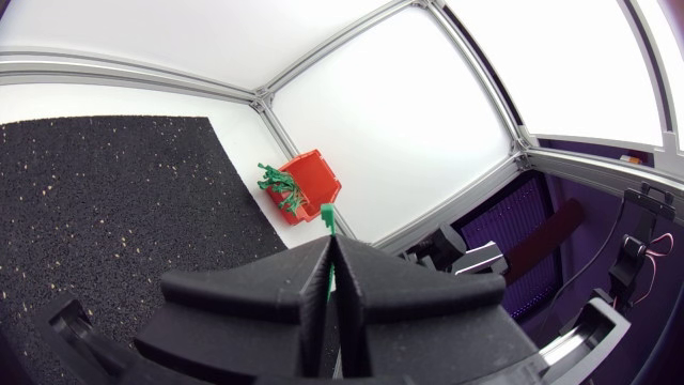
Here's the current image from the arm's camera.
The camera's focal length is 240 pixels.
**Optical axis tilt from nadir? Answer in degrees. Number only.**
78

